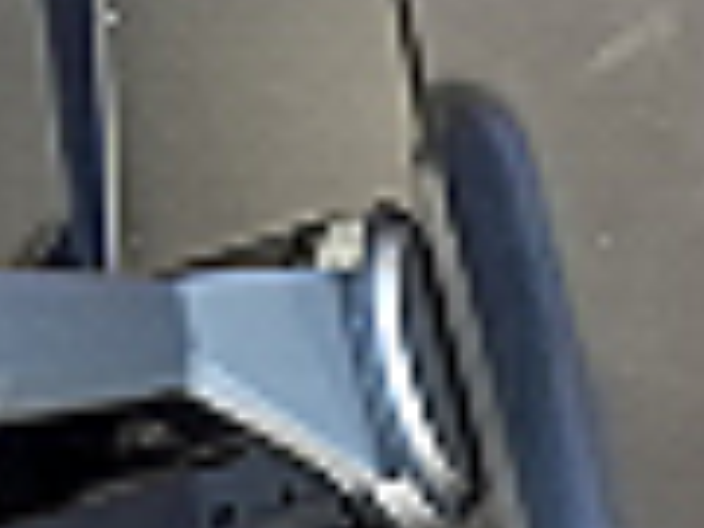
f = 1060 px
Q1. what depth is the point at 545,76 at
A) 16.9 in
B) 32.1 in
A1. A) 16.9 in

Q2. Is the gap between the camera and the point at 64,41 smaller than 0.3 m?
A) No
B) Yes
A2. A) No

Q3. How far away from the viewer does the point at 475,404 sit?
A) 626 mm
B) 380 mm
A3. B) 380 mm

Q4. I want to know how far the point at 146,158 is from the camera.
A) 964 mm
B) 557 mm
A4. B) 557 mm

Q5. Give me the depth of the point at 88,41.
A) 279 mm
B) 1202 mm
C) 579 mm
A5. C) 579 mm

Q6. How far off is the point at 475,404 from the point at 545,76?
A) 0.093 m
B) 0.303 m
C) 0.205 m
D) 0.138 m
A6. D) 0.138 m

